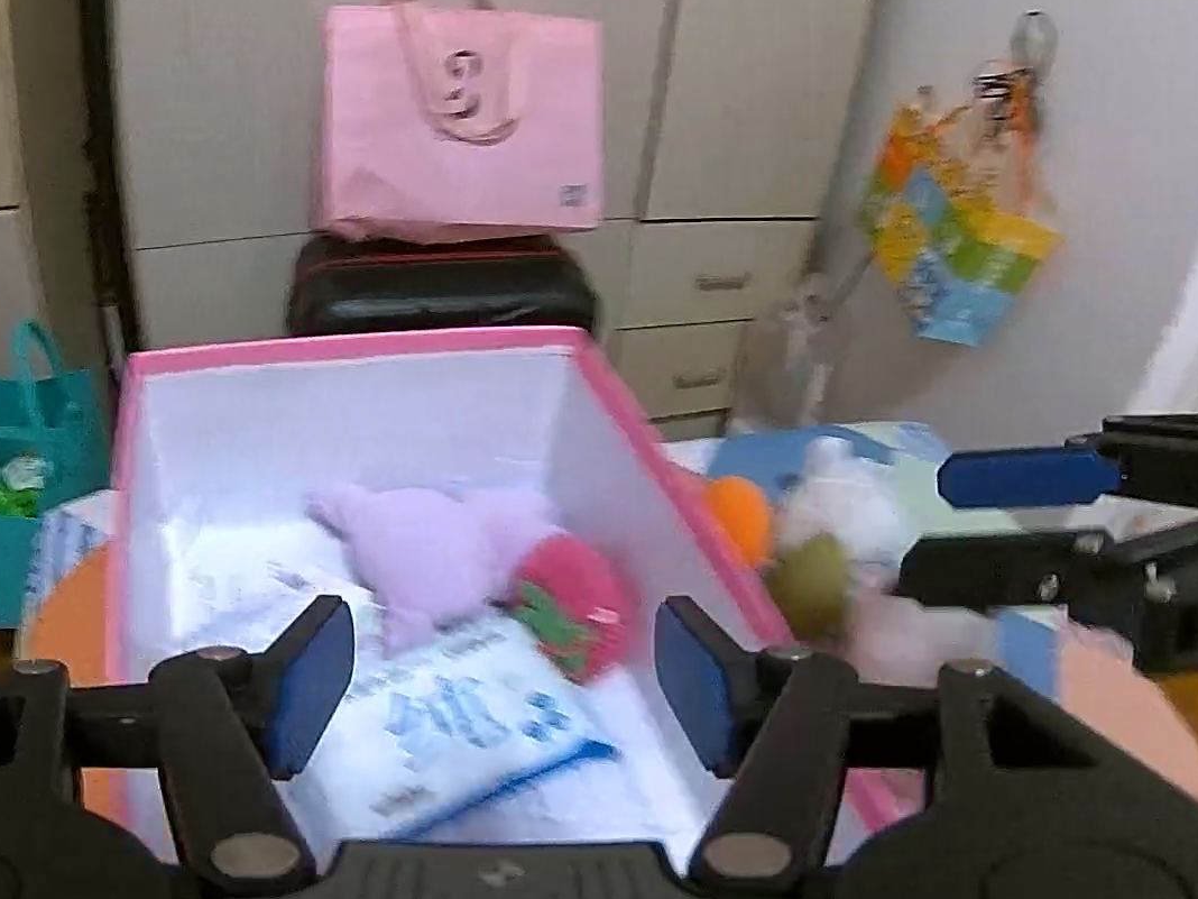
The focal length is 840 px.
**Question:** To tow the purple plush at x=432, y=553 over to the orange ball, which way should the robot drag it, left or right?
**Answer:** Right.

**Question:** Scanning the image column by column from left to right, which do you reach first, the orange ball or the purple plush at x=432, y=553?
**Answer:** The purple plush.

